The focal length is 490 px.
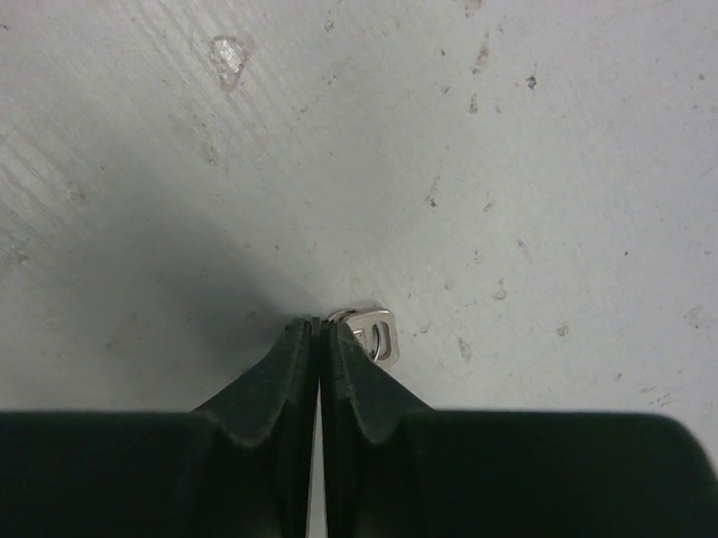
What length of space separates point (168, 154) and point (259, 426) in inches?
3.25

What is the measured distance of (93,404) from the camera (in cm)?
13.2

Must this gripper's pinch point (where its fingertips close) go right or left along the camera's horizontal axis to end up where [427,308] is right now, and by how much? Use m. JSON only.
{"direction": "right", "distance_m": 0.036}

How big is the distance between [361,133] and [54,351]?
0.104 meters

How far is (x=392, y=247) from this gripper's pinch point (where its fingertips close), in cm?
3.4

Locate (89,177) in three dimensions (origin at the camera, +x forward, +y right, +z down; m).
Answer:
(0.117, -0.067, -0.023)

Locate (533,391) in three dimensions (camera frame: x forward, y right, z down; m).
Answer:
(0.198, 0.069, 0.049)

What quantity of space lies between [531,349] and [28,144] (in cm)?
17.6

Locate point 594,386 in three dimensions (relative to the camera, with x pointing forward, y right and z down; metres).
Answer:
(0.211, 0.099, 0.050)

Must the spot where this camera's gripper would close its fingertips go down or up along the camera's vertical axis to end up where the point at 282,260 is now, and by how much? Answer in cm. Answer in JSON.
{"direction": "up", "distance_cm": 2.0}

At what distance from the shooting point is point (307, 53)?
0.129 m

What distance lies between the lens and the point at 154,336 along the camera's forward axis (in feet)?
0.438

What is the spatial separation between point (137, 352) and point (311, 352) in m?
0.049

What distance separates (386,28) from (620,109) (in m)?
0.094

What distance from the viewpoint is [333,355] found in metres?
0.110

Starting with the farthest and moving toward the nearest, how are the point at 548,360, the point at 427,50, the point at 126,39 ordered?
the point at 548,360, the point at 427,50, the point at 126,39

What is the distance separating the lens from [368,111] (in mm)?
140

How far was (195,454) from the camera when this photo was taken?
0.124 feet

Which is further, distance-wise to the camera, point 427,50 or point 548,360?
point 548,360

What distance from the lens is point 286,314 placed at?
0.484ft

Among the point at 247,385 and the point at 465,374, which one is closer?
the point at 247,385

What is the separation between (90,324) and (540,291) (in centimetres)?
15.1

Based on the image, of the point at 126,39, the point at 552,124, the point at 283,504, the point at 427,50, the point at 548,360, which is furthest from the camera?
the point at 548,360

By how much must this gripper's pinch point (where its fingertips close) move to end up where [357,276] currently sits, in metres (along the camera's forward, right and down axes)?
(0.004, 0.012, -0.016)

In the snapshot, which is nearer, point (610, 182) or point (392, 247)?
point (392, 247)

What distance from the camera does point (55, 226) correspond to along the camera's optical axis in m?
0.116

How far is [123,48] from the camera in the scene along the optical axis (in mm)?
112
